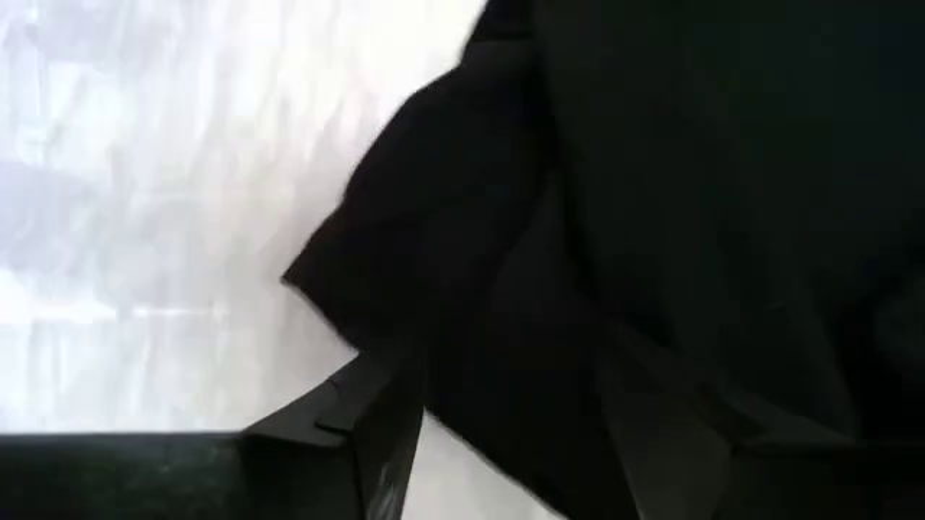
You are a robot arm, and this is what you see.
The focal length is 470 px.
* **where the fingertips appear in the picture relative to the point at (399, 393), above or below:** Above
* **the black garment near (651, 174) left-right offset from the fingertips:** Right: 42 mm
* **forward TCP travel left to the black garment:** 37 mm
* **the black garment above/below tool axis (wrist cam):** Up: 33 mm
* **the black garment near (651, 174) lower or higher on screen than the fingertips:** Higher
